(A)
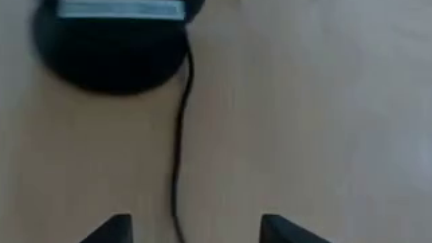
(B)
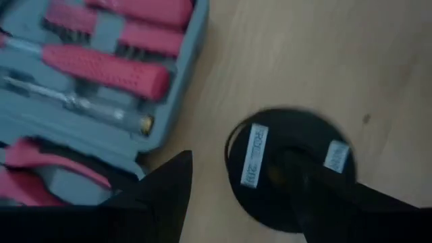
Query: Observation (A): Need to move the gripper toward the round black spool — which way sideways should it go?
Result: left
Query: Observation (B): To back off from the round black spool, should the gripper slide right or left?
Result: left
